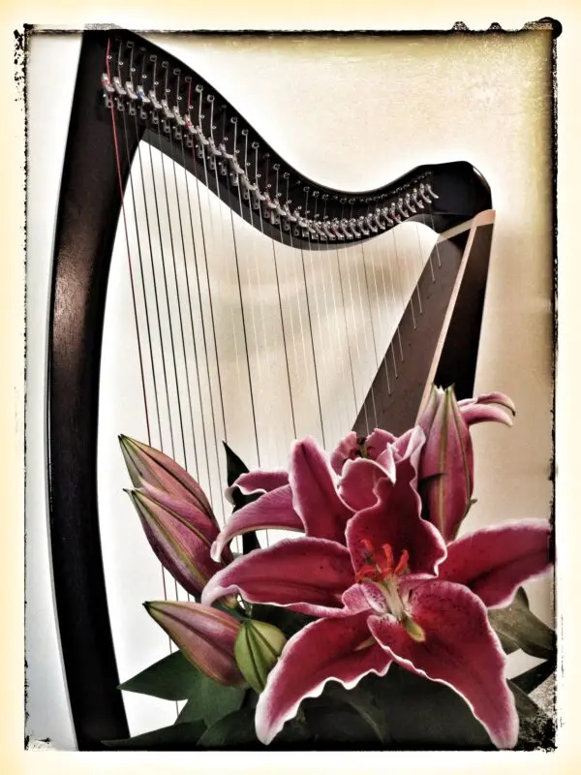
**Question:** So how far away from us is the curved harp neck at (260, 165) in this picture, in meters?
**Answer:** 1.310

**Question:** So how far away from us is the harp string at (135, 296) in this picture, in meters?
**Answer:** 1.343

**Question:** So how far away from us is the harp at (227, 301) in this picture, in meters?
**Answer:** 1.353

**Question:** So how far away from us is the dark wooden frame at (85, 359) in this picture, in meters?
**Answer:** 1.290

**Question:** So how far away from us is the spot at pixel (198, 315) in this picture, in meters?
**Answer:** 1.347

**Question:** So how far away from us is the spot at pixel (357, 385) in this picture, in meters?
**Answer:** 1.368

